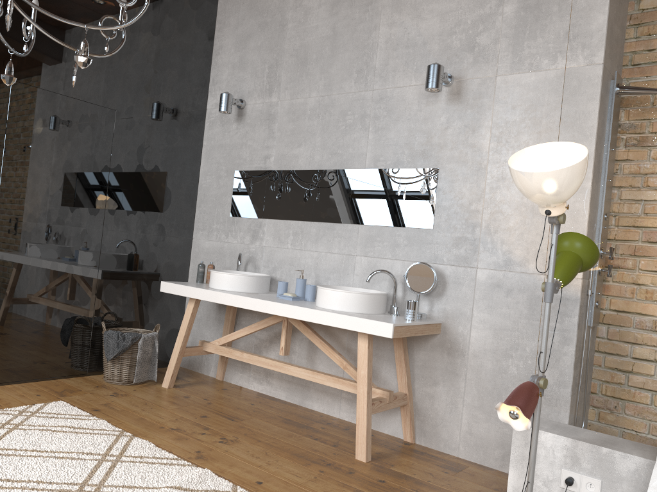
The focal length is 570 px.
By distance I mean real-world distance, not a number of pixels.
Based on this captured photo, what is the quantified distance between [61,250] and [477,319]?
2.86 m

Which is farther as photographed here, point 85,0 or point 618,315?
point 85,0

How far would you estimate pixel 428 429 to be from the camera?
3.42 m

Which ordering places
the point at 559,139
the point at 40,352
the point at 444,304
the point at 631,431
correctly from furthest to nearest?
the point at 40,352 → the point at 444,304 → the point at 559,139 → the point at 631,431

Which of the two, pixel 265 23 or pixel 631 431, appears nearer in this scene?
pixel 631 431

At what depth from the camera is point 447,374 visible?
3.37 metres

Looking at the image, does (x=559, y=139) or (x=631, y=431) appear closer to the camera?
(x=631, y=431)

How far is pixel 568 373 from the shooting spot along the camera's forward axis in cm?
236

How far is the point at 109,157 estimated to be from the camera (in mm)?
4250

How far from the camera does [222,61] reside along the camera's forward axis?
4.84m

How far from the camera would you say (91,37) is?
13.4 feet

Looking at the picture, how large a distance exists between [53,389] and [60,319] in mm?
505

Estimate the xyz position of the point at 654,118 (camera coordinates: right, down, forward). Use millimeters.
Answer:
(1283, -502, 2242)

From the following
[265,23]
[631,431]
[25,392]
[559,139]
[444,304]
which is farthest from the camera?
[265,23]

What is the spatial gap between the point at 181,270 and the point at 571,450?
3508 millimetres

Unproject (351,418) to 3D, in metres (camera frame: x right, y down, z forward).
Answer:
(0.15, 1.14, 3.76)

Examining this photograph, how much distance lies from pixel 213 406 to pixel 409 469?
143cm

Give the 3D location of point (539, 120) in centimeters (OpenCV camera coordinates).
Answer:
(117, -70, 315)

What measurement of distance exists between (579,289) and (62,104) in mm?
3492

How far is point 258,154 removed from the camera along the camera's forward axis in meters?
4.49

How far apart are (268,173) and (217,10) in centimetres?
165

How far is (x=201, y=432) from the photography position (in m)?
3.27

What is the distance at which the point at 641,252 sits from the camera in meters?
2.23
